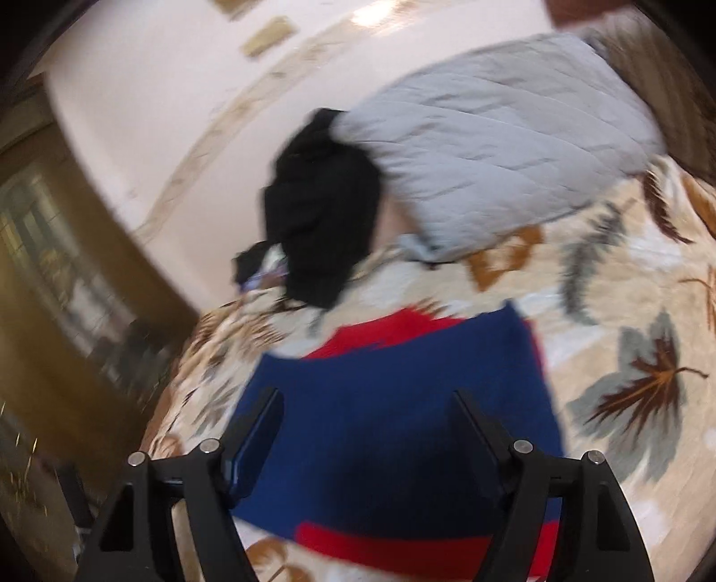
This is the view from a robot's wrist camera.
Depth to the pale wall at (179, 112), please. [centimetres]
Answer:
62.7 centimetres
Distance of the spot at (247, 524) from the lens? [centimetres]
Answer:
23.2 centimetres
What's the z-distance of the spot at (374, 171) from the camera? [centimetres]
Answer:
49.1 centimetres
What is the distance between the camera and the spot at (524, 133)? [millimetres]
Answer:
287 millimetres
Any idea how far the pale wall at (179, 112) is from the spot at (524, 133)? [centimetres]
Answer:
108.0 centimetres
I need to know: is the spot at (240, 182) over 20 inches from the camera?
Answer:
yes
